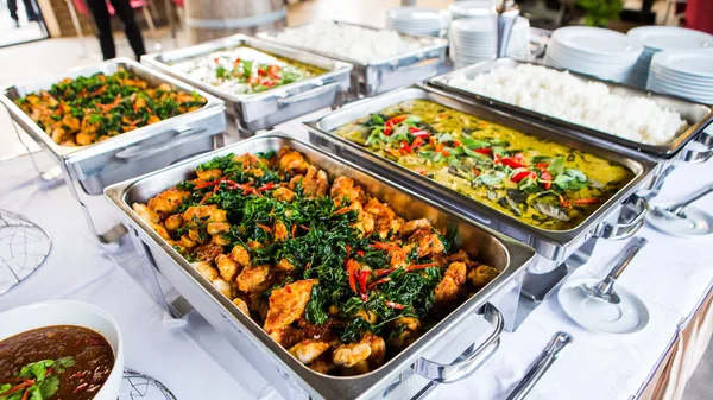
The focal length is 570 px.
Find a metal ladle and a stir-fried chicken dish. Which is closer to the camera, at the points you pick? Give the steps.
Metal ladle: at (614, 273), depth ≈ 79.7 cm
Stir-fried chicken dish: at (315, 258), depth ≈ 71.6 cm
Depths: 71.6 < 79.7
Closer: stir-fried chicken dish
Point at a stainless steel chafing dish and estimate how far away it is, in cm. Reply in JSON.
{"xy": [484, 213], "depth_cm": 78.7}
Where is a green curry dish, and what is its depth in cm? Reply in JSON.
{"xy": [491, 162], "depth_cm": 98.1}
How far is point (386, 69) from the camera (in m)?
1.352
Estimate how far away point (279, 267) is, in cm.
71.5
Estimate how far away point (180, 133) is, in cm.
102.9
